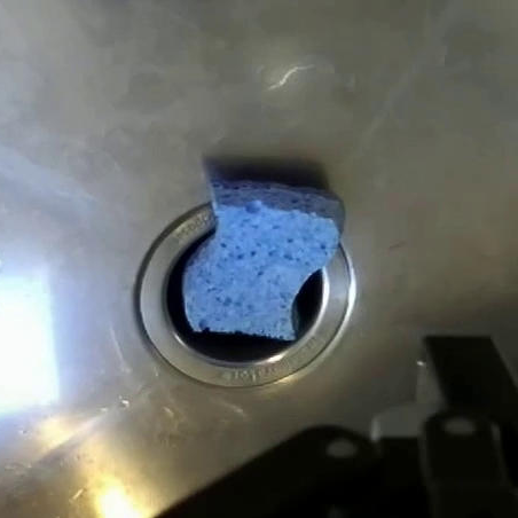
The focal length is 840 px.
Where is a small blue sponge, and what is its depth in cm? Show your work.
Location: (280, 220)
Endpoints: (196, 252), (322, 267)
Apparent size = √((322 − 196)² + (267 − 252)²) = 127 px
Real size ≈ 6.7 cm
Distance = focal length × real size / apparent size = 840 × 6.7 / 127 = 44.3 cm
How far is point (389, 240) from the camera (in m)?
0.459
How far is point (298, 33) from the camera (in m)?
0.397
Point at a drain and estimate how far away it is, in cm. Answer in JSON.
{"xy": [234, 361], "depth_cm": 48.1}
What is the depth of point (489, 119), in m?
0.436
